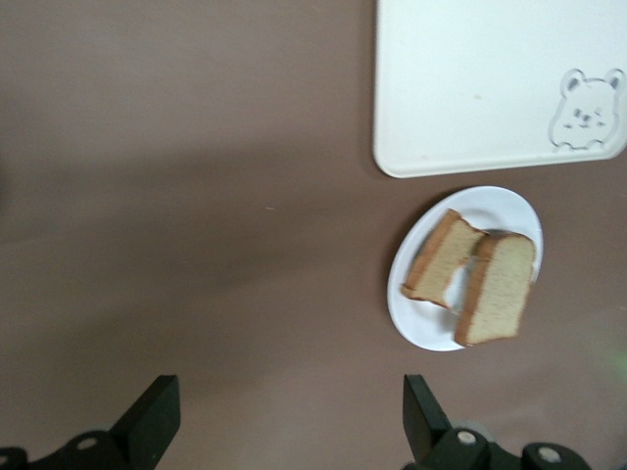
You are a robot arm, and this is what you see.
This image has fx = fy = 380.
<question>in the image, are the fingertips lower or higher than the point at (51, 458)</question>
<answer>The fingertips are higher in the image.</answer>
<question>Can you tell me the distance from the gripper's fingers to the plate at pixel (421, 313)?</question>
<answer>It measures 34.9 cm.</answer>
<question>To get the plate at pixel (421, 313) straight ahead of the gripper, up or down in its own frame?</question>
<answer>It's down.</answer>
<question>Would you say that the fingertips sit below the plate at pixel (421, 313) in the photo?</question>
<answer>Yes.</answer>
